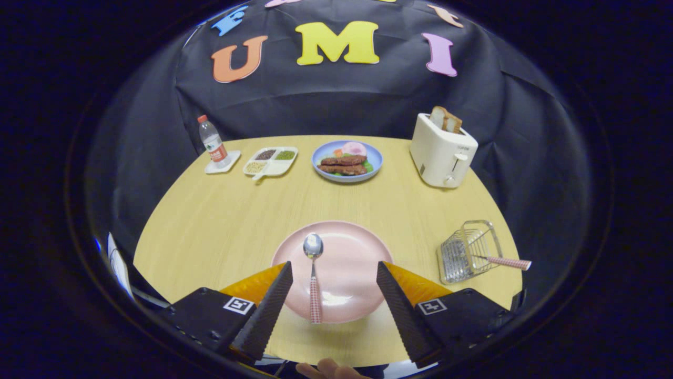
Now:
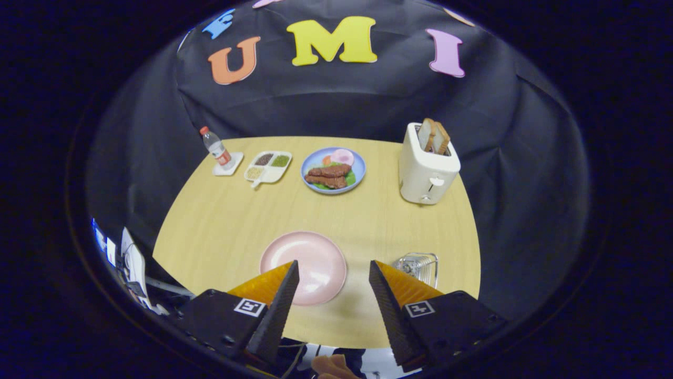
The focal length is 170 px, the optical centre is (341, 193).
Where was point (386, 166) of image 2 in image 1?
[399, 158]
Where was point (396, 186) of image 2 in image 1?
[415, 173]
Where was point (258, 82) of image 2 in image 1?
[261, 81]
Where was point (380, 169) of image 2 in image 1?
[394, 160]
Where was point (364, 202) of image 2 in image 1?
[387, 189]
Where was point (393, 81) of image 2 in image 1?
[394, 81]
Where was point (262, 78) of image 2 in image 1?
[265, 76]
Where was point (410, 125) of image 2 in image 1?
[420, 115]
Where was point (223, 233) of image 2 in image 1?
[216, 235]
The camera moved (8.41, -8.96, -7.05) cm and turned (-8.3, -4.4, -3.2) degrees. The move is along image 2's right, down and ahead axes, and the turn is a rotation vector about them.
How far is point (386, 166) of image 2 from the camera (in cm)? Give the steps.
Match in image 1: (399, 158)
Lens distortion: too large to triangulate
Depth: about 55.3 cm
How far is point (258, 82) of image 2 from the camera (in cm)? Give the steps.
Match in image 1: (261, 81)
Lens distortion: too large to triangulate
Depth: about 51.0 cm
